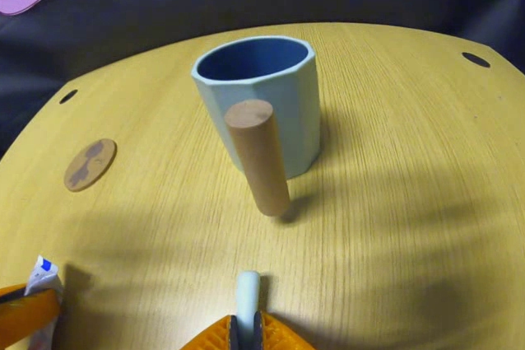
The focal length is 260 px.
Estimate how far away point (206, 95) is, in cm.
14.4
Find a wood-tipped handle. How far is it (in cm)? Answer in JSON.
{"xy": [249, 115], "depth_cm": 10.5}
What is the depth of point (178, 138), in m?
0.268
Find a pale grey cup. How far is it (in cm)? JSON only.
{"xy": [261, 68], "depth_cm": 18.0}
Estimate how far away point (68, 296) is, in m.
0.197
